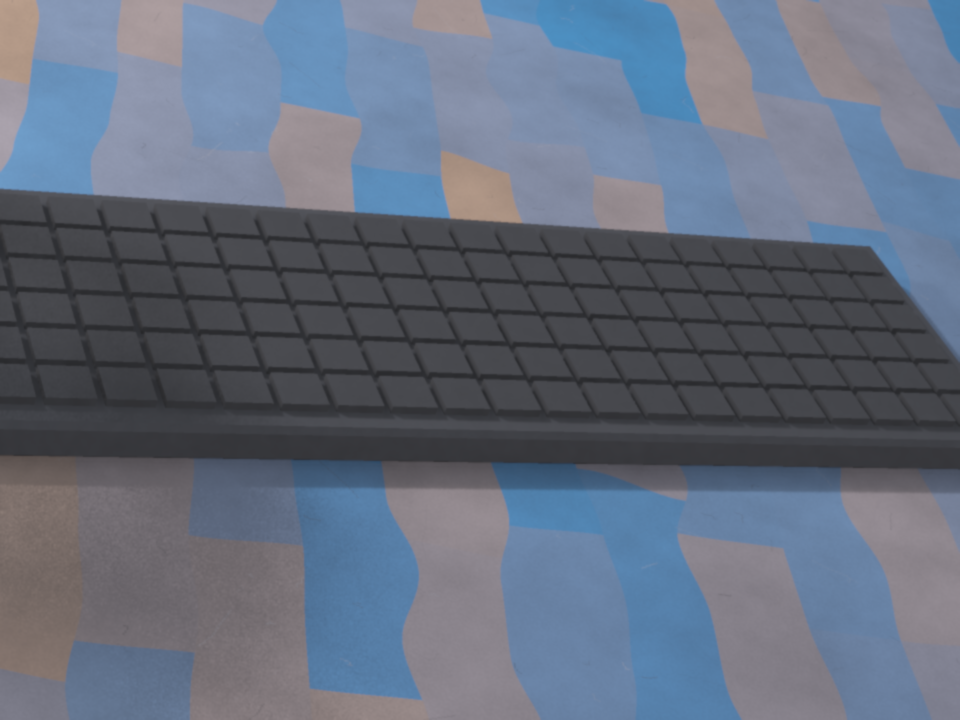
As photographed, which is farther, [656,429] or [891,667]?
[656,429]

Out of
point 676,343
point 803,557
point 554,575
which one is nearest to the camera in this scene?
point 554,575

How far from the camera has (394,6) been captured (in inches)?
38.41

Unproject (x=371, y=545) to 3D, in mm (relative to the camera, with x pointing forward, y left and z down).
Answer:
(665, 34, 58)

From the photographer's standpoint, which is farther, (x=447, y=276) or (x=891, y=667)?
(x=447, y=276)

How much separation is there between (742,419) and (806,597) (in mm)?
76

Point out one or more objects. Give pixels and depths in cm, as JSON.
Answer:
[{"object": "keyboard", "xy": [453, 341], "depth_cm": 74.0}]

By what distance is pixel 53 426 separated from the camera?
64.7 cm

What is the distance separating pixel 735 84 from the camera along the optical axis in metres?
1.014

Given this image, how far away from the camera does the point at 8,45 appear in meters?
0.848

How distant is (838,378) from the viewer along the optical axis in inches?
31.19

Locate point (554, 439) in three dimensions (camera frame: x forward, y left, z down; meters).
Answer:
(0.718, -0.025, 0.027)

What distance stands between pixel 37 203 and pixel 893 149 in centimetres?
44.3

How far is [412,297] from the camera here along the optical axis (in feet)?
2.472

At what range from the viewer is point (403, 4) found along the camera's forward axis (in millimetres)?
980

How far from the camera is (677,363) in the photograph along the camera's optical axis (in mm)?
769

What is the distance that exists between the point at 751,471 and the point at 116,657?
0.259 metres
